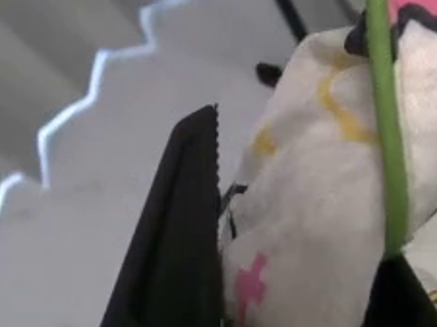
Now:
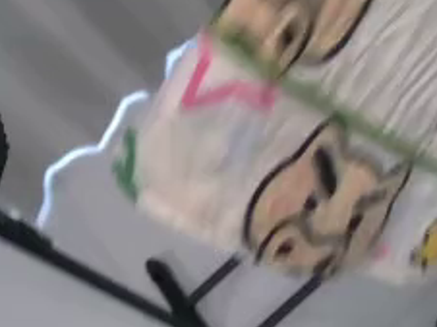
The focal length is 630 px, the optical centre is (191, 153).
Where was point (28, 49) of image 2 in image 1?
out of view
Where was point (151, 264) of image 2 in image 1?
out of view
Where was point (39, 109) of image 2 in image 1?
out of view
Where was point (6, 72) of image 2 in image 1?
out of view
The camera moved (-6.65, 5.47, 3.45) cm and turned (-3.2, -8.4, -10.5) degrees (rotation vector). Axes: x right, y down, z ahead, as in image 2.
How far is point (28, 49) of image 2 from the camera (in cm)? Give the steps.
Match in image 1: out of view, so can't triangulate
Depth ≈ 130.4 cm
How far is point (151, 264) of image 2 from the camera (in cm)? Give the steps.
Match in image 1: out of view, so can't triangulate
Depth ≈ 125.1 cm
